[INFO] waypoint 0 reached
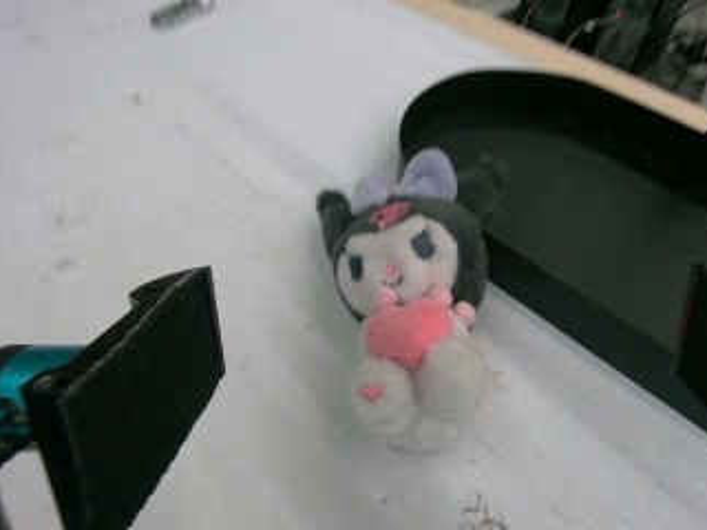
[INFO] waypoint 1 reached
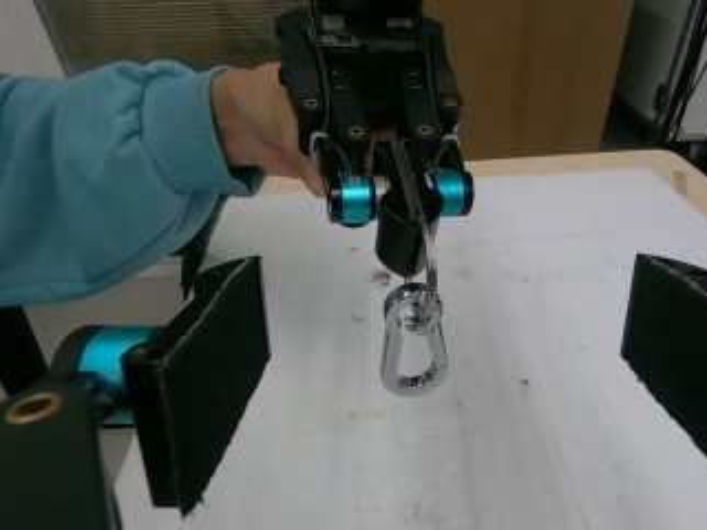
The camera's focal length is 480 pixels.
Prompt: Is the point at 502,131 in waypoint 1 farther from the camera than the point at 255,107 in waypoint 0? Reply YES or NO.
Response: YES

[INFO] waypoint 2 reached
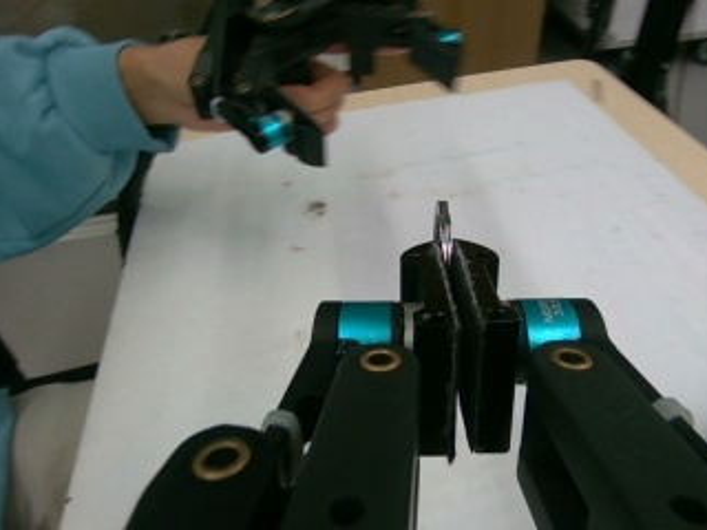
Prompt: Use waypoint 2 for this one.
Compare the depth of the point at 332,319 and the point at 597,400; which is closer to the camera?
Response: the point at 597,400

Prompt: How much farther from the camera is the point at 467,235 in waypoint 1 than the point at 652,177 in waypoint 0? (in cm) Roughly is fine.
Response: 19 cm

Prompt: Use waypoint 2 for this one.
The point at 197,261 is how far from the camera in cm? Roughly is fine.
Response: roughly 42 cm

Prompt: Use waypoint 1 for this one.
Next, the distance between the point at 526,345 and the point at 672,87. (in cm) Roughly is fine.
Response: roughly 201 cm

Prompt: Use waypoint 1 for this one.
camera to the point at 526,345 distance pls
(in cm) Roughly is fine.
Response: roughly 35 cm

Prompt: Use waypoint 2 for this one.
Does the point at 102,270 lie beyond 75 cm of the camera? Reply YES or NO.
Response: YES

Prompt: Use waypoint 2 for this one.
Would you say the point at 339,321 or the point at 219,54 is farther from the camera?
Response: the point at 219,54

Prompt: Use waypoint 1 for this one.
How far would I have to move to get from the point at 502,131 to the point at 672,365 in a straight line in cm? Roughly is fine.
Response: roughly 202 cm

